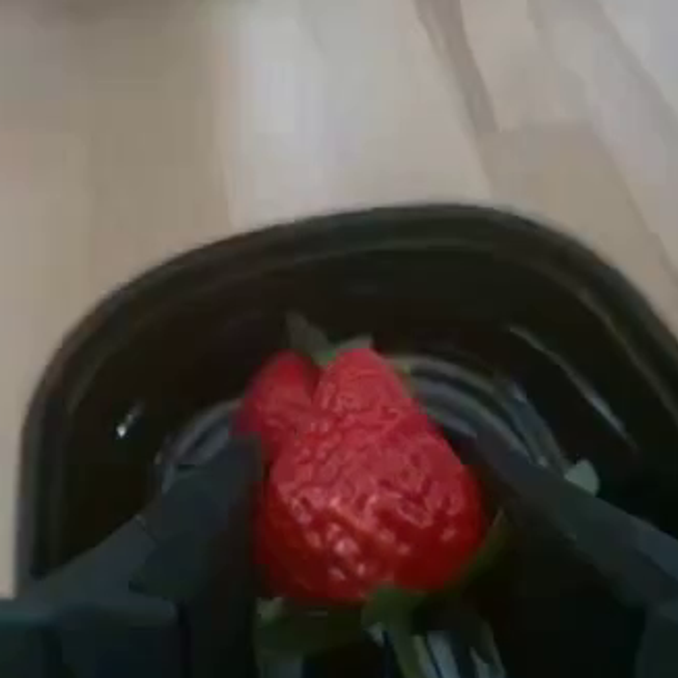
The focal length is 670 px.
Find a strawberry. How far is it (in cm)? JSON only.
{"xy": [370, 509], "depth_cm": 8.8}
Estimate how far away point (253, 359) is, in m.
0.19
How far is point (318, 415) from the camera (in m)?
0.10
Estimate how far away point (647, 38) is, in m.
0.28
